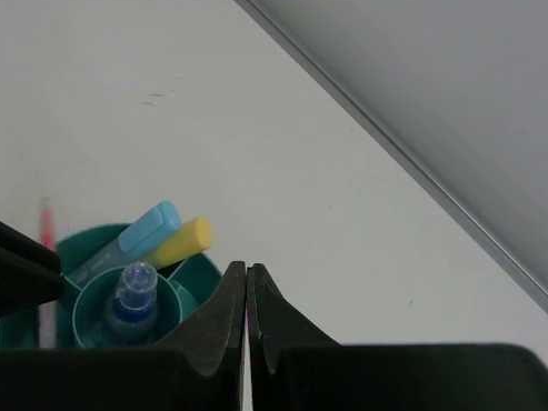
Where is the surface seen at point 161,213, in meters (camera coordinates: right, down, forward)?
(-0.074, 0.005, 0.283)

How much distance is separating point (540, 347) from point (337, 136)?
33.4 centimetres

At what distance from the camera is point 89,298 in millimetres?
254

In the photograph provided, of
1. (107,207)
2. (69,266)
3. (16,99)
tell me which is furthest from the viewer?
(16,99)

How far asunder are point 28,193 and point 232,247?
19.5 centimetres

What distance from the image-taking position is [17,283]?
213mm

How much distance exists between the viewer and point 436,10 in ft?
1.747

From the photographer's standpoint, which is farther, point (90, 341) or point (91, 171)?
point (91, 171)

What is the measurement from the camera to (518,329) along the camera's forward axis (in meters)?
0.494

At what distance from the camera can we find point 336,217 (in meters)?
0.494

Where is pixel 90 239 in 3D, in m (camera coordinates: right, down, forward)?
(-0.129, 0.024, 0.301)

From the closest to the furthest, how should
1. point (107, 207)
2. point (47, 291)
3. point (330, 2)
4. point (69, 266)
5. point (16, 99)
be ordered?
1. point (47, 291)
2. point (69, 266)
3. point (107, 207)
4. point (16, 99)
5. point (330, 2)

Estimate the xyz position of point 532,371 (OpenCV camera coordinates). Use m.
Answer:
(0.020, 0.013, 0.034)

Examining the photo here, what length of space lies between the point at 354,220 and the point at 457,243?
0.137 m

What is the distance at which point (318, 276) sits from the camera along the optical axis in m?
0.446

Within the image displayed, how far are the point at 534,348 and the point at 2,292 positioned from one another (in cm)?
51.7

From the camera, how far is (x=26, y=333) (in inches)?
10.51

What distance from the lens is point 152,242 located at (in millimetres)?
289

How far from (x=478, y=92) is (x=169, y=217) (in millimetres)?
433

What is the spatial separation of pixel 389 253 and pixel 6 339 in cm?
37.6

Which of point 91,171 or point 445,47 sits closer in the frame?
point 91,171

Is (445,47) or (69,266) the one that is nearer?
(69,266)

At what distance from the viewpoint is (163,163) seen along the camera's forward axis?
45.4cm
